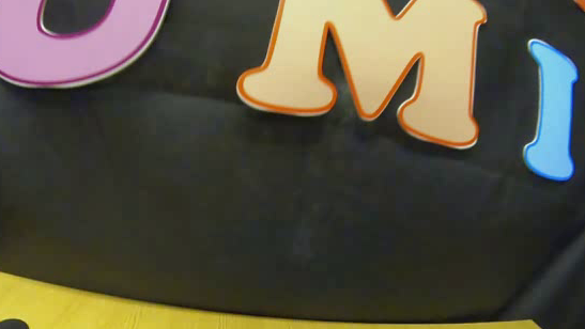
please estimate depth for pixel (x=229, y=169)
A. 0.201 metres
B. 0.384 metres

B

Compute the depth of pixel (x=351, y=260) in camera coordinates.
A. 0.436 metres
B. 0.201 metres

A

depth of pixel (x=208, y=82)
A. 0.360 metres
B. 0.167 metres
C. 0.774 metres
D. 1.667 metres

A

How far from pixel (x=444, y=95) is pixel (x=208, y=82)?
A. 0.602 metres
B. 0.200 metres
C. 0.289 metres
D. 0.417 metres

C

How much greater is the camera distance to pixel (x=444, y=95) than to pixel (x=35, y=102)?
A. 0.043 metres
B. 0.084 metres

B

What depth does the camera see pixel (x=271, y=170) at?
A. 0.247 metres
B. 0.098 metres
C. 0.155 metres
D. 0.392 metres

D

What's the distance to pixel (x=297, y=2) from the camera position?
A. 0.077 metres
B. 0.359 metres
C. 0.166 metres
D. 0.775 metres

B

Any idea how far pixel (x=35, y=102) is from pixel (x=351, y=260)?
A. 0.722 metres
B. 0.197 metres
C. 0.304 metres
D. 0.469 metres

D

